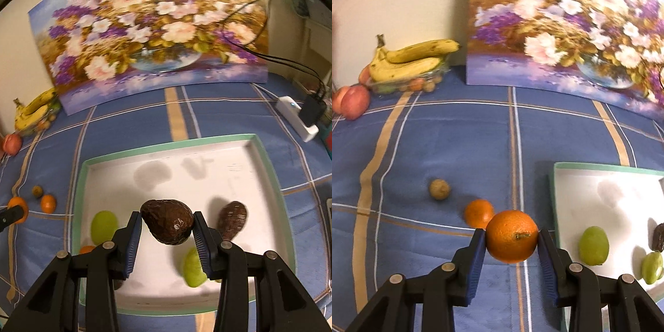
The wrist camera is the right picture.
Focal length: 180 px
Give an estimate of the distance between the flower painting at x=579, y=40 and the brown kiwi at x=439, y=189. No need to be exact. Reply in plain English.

Just about 38 centimetres.

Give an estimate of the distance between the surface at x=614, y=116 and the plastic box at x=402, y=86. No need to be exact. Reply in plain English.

Just about 49 centimetres.

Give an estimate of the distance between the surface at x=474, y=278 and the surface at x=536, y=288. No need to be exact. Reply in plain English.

Just about 15 centimetres.

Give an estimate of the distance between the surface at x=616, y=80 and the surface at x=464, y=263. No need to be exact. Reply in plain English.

Just about 46 centimetres.

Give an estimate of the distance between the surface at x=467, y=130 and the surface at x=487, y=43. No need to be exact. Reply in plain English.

Just about 18 centimetres.

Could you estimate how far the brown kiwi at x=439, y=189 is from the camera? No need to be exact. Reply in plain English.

It's 21 centimetres away.

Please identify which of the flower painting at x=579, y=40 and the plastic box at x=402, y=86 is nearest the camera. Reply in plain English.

The flower painting is closer to the camera.

